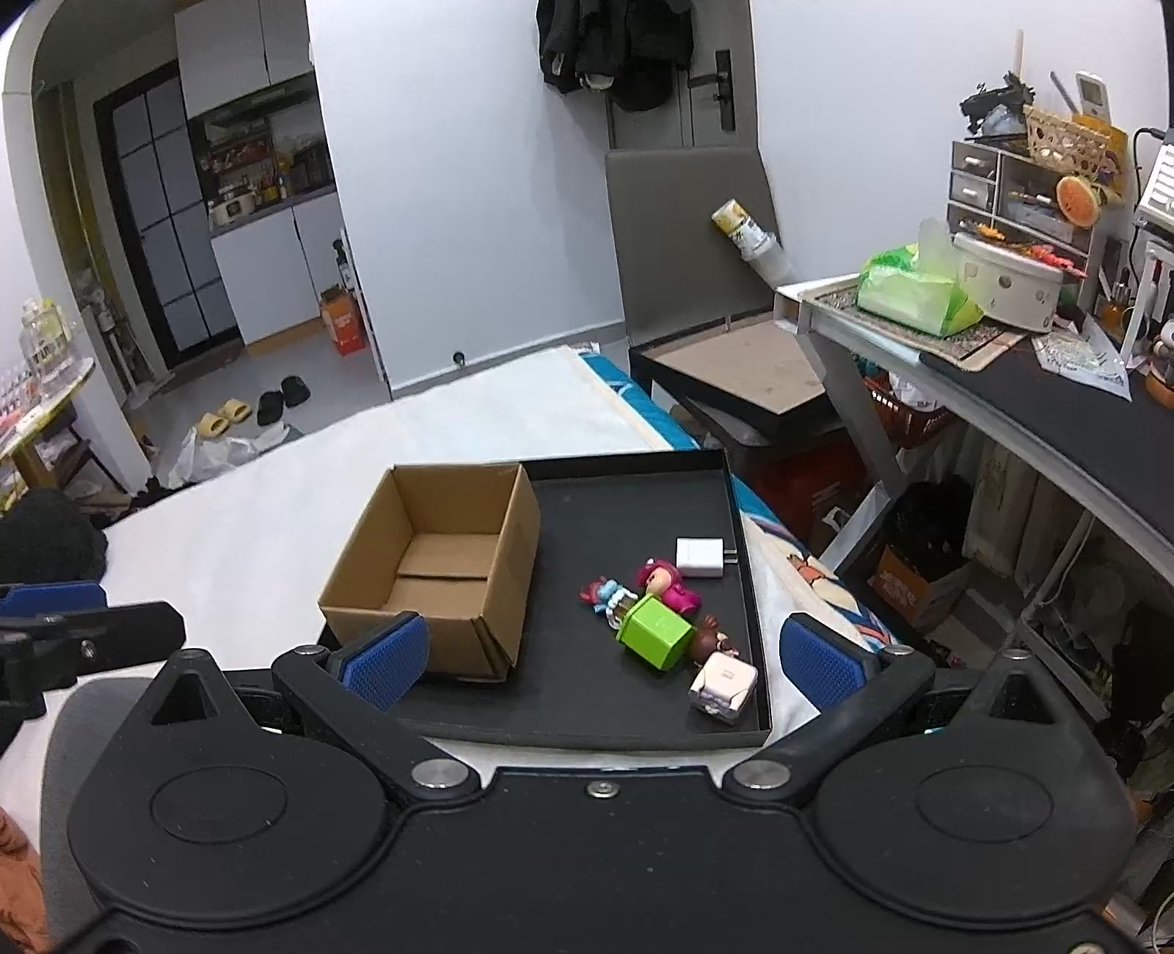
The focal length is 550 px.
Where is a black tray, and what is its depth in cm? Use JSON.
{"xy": [577, 690], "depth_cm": 45.8}
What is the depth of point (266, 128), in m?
2.196
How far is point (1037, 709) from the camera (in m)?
0.063
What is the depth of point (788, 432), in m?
0.737
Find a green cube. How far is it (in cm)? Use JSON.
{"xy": [654, 630], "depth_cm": 44.9}
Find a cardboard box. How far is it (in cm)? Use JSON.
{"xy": [923, 601], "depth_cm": 80.8}
